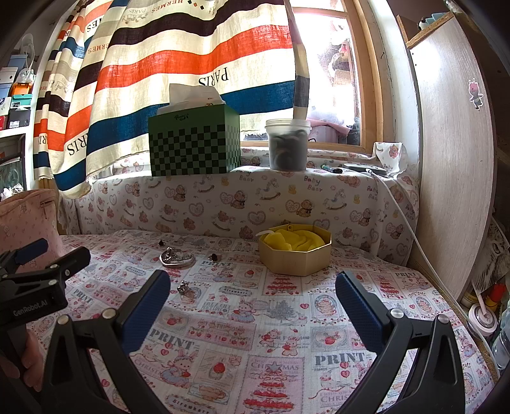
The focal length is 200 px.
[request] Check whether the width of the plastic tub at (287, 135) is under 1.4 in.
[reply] no
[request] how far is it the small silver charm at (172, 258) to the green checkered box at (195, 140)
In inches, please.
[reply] About 8.8 in, straight-line.
